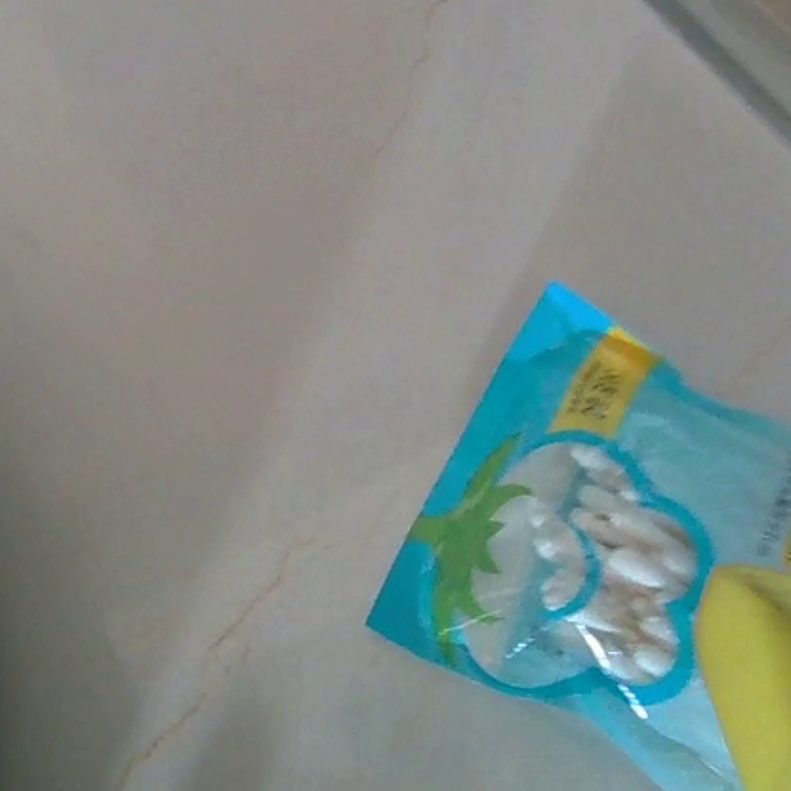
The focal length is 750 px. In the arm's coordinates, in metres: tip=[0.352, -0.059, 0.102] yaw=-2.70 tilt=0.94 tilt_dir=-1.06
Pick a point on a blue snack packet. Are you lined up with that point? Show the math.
Blue snack packet: pixel (624, 555)
Going straight down, the gripper lands at: (360, 655)
Offset right in the image ≈ 0.058 m
Offset up in the image ≈ 0.019 m
Image right, in the arm's axes = (cos(yaw), sin(yaw)) = (cos(-2.70), sin(-2.70)) = (-0.904, -0.427)
Image up, in the arm's axes = (-sin(yaw), cos(yaw)) = (0.427, -0.904)
Move = offset right × image right + offset up × image up = 0.058 × (-0.904, -0.427) + 0.019 × (0.427, -0.904) = (-0.044, -0.042) m
Goal = tip + move = (0.352, -0.059) + (-0.044, -0.042) = (0.308, -0.101) m
Distance to move = √((-0.044)² + (-0.042)²) = 0.061 m
Lined up (within 0.02 m)? 0.061 ≥ 0.02, so no
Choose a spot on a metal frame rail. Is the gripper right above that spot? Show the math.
Metal frame rail: pixel (776, 35)
Going straight down, the gripper lands at: (360, 655)
Offset right in the image ≈ 0.141 m
Offset up in the image ≈ 0.189 m
Image right, in the arm's axes = (cos(yaw), sin(yaw)) = (cos(-2.70), sin(-2.70)) = (-0.904, -0.427)
Image up, in the arm's axes = (-sin(yaw), cos(yaw)) = (0.427, -0.904)
Move = offset right × image right + offset up × image up = 0.141 × (-0.904, -0.427) + 0.189 × (0.427, -0.904) = (-0.047, -0.231) m
Goal = tip + move = (0.352, -0.059) + (-0.047, -0.231) = (0.305, -0.290) m
Distance to move = √((-0.047)² + (-0.231)²) = 0.236 m
Lined up (within 0.02 m)? 0.236 ≥ 0.02, so no
